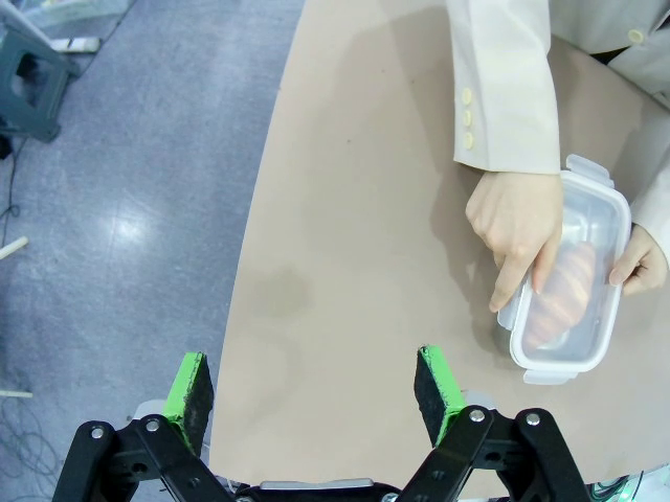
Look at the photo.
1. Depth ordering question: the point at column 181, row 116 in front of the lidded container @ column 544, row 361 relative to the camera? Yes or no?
no
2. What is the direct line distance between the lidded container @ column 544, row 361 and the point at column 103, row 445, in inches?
Around 14.7 inches.
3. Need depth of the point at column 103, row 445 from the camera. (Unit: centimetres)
Somewhere near 7.5 centimetres.
